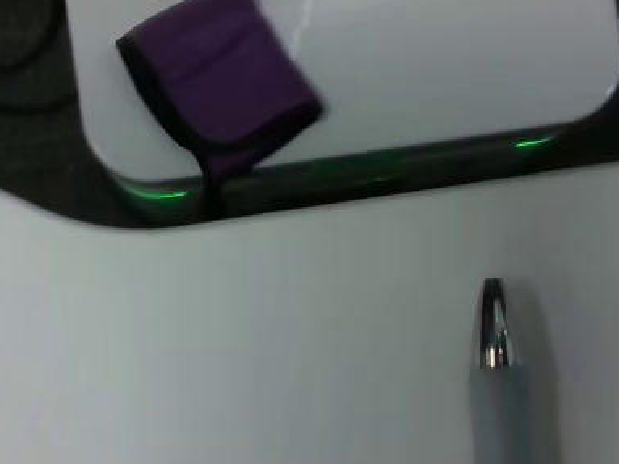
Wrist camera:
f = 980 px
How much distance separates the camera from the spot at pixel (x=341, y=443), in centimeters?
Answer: 19 cm
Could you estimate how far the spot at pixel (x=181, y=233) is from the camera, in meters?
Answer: 0.19 m
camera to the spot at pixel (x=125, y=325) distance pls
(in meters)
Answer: 0.19 m
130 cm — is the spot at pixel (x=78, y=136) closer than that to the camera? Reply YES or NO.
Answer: YES
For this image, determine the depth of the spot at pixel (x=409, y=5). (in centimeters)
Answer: 70 cm
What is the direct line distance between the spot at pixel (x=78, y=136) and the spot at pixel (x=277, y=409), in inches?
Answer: 32 in
